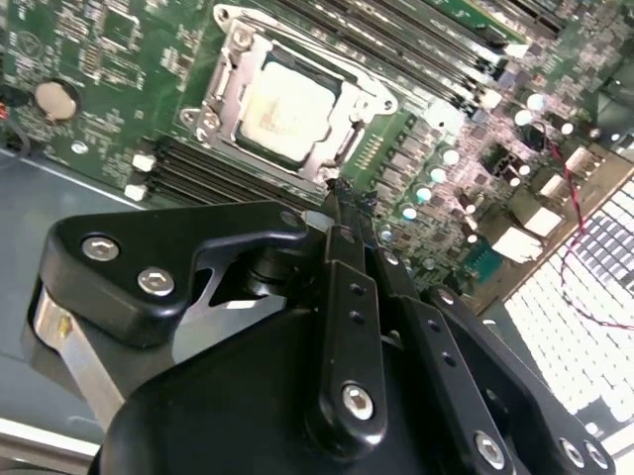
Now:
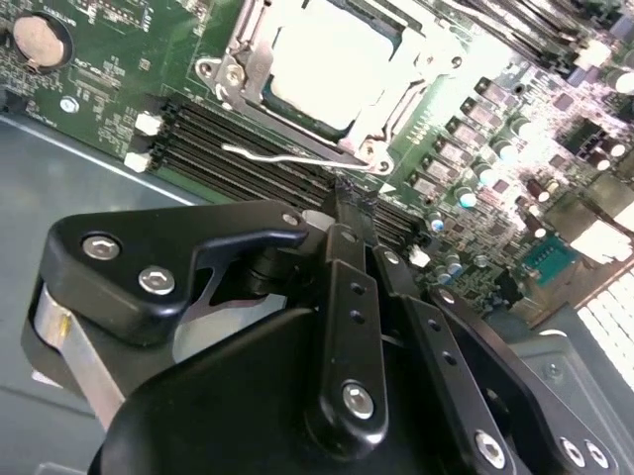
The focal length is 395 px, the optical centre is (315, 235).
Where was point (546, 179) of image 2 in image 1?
[474, 194]
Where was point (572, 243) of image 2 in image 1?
[493, 247]
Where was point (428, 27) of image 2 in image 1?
[362, 79]
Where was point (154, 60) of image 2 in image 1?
[146, 111]
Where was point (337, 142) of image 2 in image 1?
[297, 171]
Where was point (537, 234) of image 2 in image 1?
[469, 239]
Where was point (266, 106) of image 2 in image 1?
[238, 144]
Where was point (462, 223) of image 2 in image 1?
[409, 232]
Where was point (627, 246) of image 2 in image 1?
[538, 248]
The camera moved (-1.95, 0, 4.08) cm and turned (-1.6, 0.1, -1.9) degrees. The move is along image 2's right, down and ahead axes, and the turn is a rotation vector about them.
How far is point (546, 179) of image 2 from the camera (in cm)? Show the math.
Same point in image 1: (474, 194)
Lens distortion: small
Without the rotation = (474, 194) rotated by (1.6, -0.1, 1.9) degrees = (475, 188)
Disparity in x = 475 - 546 = -71 px
Pixels from centre = 475 - 315 = 160 px
Depth = (focal length × move right - pixels from centre × move ahead) / disparity = (395 × (-1.95) - 160 × 4.08) / (-71) = (-770.25 - 652.8) / (-71) = -1423.05 / (-71) = 20.0 cm
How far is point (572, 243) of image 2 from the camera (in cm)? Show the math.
Same point in image 1: (493, 247)
Lens distortion: small
Without the rotation = (493, 247) rotated by (1.6, -0.1, 1.9) degrees = (492, 242)
Disparity in x = 492 - 572 = -80 px
Pixels from centre = 492 - 315 = 177 px
Depth = (focal length × move right - pixels from centre × move ahead) / disparity = (395 × (-1.95) - 177 × 4.08) / (-80) = (-770.25 - 722.16) / (-80) = -1492.41 / (-80) = 18.7 cm
